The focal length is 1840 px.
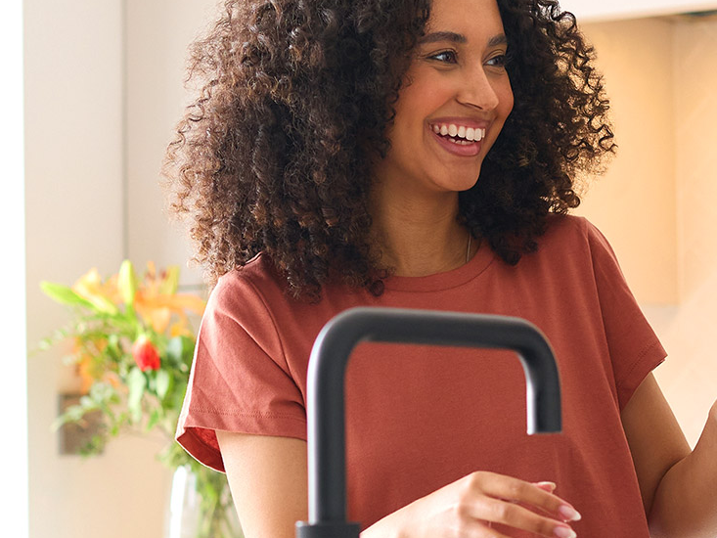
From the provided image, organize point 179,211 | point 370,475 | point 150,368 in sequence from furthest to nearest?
point 150,368 → point 179,211 → point 370,475

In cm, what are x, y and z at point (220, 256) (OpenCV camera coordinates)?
(-13, -1, 178)

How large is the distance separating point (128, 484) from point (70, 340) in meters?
0.31

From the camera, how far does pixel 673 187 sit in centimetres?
312

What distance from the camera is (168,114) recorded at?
3183 millimetres

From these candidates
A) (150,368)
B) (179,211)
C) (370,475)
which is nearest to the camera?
(370,475)

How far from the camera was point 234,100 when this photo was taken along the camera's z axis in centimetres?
181

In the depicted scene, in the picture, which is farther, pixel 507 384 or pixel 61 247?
pixel 61 247

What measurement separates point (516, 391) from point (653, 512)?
20cm

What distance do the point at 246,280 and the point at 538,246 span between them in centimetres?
29

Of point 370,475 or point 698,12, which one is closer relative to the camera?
point 370,475

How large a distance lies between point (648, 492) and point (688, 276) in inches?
55.3

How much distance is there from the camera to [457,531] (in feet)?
4.03

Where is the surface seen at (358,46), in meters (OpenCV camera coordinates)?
(0.00, -0.21, 1.74)

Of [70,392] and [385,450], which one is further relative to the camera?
[70,392]

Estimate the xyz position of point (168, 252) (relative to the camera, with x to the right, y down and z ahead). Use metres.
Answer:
(-0.32, -0.03, 3.17)

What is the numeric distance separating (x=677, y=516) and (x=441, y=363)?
0.27 m

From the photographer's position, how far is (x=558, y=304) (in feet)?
5.69

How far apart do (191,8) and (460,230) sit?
4.84 ft

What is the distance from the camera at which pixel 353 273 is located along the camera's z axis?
170 centimetres

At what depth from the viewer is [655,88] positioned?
3.05m

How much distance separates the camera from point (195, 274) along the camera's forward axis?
3122 mm

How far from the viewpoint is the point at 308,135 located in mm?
1742
